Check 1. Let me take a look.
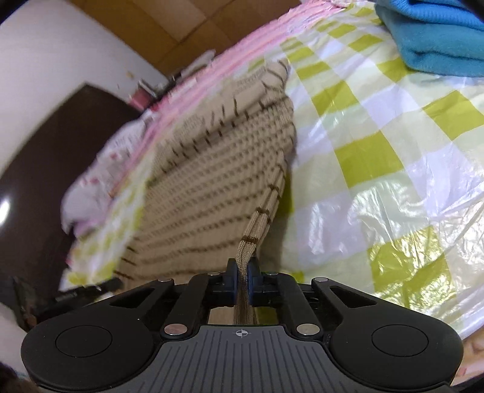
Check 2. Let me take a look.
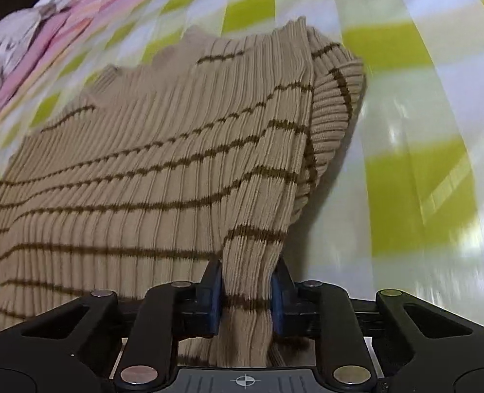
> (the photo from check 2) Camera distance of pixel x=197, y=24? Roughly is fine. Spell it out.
Fourteen inches.
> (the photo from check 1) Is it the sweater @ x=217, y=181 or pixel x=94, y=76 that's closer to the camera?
The sweater @ x=217, y=181.
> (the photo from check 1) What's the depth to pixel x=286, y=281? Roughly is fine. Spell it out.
Three inches.
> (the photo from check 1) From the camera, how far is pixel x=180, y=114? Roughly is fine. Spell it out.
Thirty-three inches.
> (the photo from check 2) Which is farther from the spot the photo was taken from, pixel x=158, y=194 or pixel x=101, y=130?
Pixel x=101, y=130.
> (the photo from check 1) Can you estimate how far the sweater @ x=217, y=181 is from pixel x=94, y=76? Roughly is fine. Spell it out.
Seventy-eight inches.
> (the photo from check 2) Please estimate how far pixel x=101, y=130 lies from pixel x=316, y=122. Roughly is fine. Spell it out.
Six inches.
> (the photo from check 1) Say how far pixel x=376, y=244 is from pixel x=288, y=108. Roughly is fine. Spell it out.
Nine inches.
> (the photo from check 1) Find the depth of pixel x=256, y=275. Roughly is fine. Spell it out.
Four inches.
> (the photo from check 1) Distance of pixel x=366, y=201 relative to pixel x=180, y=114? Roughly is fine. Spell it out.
Thirty-three inches.
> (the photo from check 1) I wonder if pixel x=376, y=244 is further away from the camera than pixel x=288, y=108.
No.
